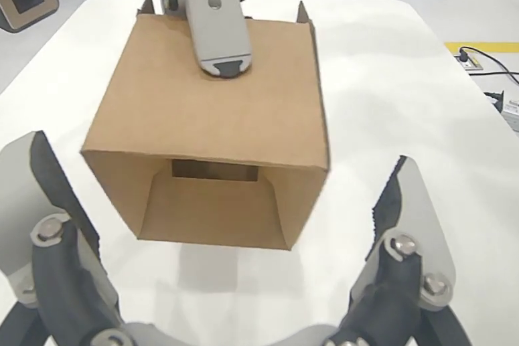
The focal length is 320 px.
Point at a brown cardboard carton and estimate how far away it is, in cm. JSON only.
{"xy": [213, 118], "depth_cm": 10.8}
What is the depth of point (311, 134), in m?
0.10
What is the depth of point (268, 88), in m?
0.12
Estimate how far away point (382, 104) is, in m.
0.37
